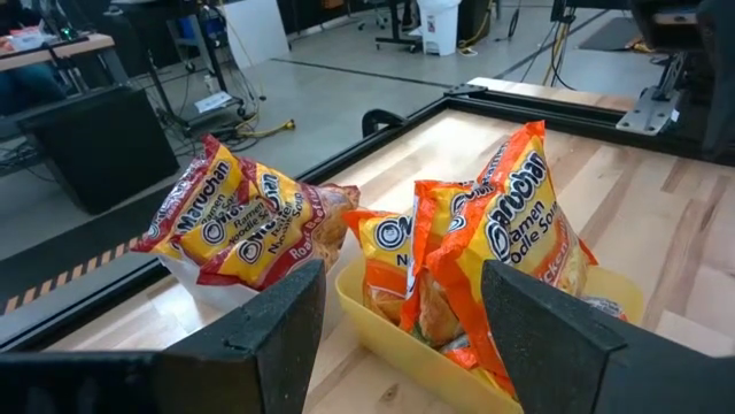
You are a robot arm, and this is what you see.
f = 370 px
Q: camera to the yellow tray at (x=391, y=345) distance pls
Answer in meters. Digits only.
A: 0.264
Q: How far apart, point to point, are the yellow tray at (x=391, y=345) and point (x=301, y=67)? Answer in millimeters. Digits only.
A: 4398
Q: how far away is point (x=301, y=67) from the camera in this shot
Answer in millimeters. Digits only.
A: 4227
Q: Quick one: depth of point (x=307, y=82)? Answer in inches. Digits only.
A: 148.4
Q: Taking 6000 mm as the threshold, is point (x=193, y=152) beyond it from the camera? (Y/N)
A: N.
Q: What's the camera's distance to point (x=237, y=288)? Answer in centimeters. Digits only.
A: 29.7
